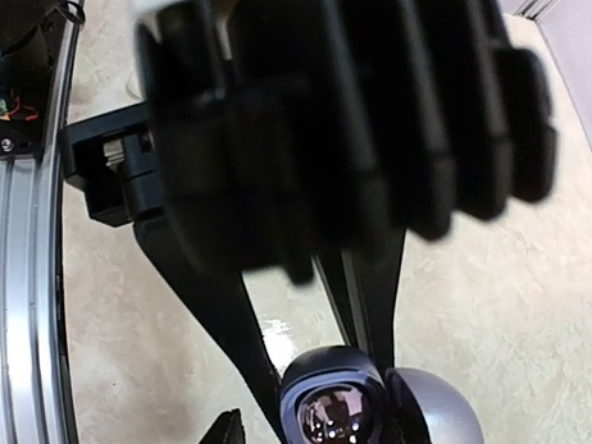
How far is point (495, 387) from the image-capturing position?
404 millimetres

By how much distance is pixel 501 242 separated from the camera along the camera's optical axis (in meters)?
0.460

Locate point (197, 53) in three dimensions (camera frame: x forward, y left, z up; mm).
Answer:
(37, 9, 15)

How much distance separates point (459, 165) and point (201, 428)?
0.355 metres

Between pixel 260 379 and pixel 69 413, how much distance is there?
11.05 inches

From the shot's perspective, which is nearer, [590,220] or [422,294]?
[422,294]

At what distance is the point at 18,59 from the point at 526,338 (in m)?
0.581

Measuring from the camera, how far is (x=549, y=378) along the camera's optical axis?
1.390ft

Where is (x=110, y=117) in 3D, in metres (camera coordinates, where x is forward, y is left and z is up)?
(0.097, 0.045, 0.025)

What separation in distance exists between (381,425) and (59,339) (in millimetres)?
318

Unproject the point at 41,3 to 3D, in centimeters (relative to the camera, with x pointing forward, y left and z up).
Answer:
(27.9, 20.6, 17.3)

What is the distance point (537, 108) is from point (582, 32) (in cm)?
76.3

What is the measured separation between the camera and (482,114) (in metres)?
0.028

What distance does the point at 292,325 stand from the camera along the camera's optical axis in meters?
0.374

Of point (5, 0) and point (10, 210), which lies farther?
point (10, 210)

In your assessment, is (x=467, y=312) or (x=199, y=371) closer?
(x=199, y=371)

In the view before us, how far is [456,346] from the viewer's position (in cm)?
40.7

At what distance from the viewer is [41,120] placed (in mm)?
356

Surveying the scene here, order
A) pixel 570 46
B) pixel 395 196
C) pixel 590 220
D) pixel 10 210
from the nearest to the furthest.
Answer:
pixel 395 196, pixel 10 210, pixel 590 220, pixel 570 46

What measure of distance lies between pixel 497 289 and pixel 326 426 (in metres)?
0.406

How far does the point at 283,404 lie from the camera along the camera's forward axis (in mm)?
99

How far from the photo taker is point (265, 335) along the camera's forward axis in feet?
1.197

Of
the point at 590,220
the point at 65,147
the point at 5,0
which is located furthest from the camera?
the point at 590,220
